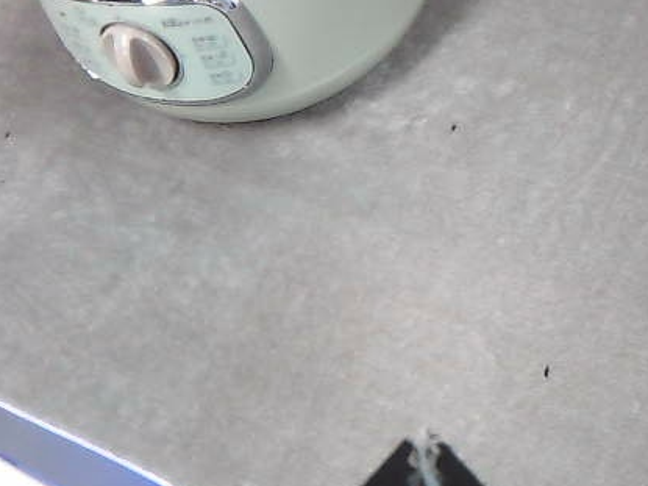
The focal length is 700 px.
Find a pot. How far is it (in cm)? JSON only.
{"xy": [294, 27], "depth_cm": 36.3}
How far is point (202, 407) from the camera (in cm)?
37.6
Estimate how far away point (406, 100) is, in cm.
43.7
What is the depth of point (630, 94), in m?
0.417
